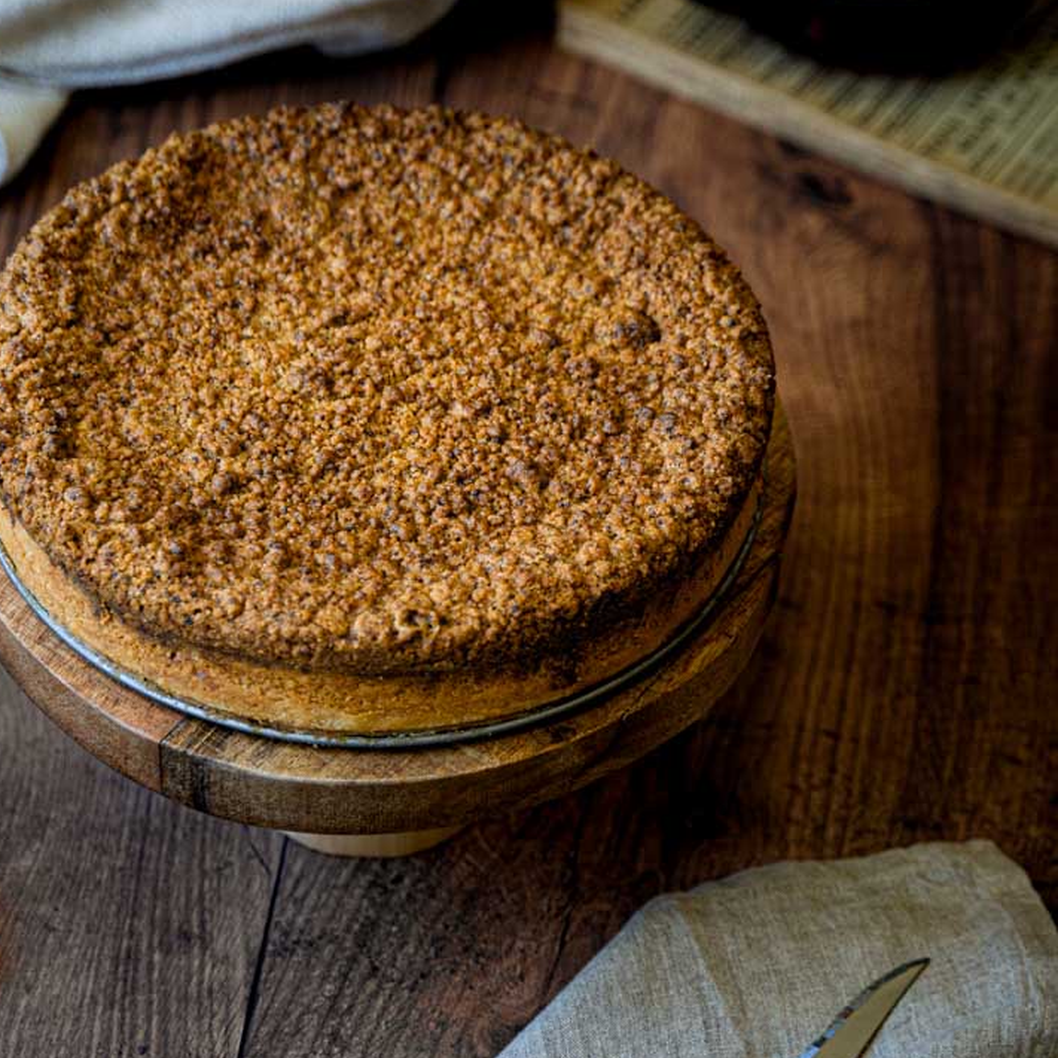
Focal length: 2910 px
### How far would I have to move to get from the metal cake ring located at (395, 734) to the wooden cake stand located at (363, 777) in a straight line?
1.6 centimeters.

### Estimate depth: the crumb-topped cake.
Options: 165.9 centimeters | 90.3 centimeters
90.3 centimeters

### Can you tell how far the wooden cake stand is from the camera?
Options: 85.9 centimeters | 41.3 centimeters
85.9 centimeters

